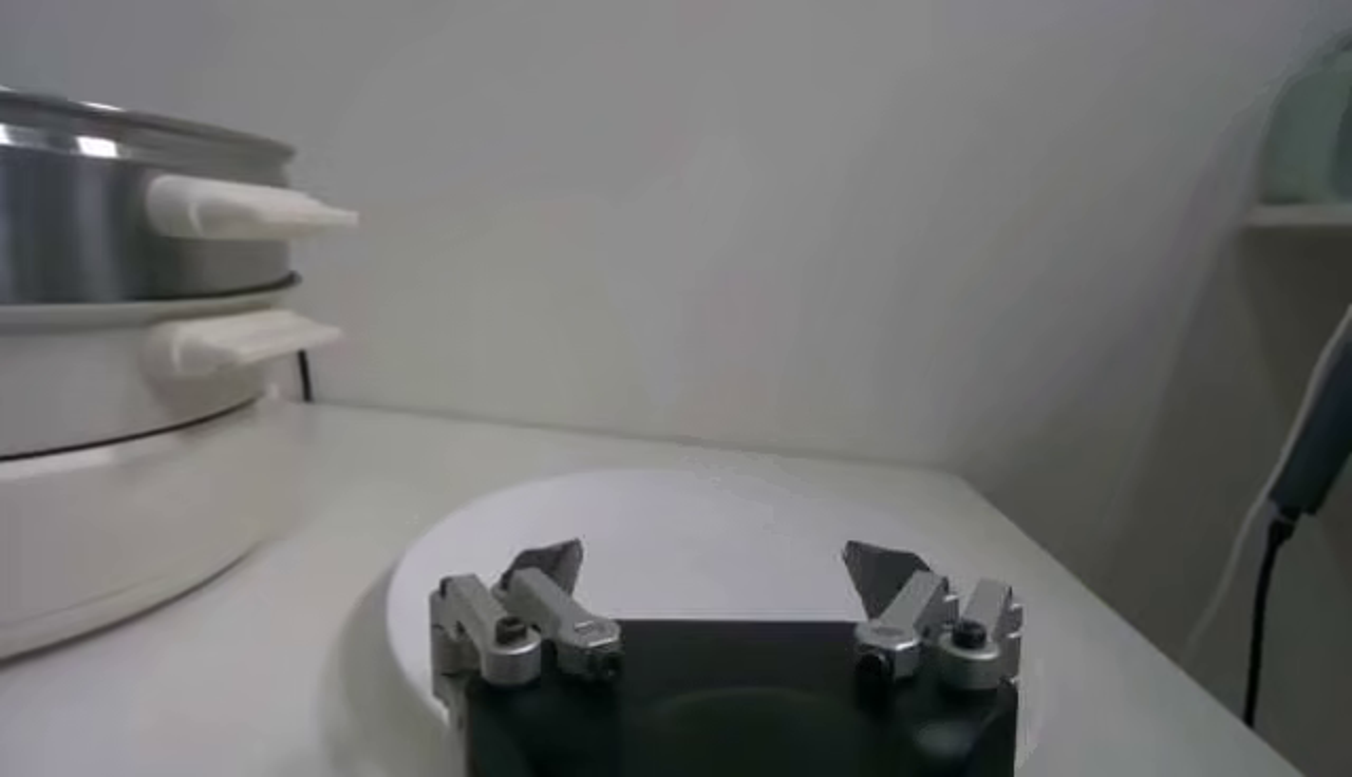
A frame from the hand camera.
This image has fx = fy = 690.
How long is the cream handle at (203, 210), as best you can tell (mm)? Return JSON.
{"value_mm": 90}

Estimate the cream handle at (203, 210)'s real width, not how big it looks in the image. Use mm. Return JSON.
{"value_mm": 24}

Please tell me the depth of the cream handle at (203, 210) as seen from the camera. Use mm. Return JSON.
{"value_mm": 280}

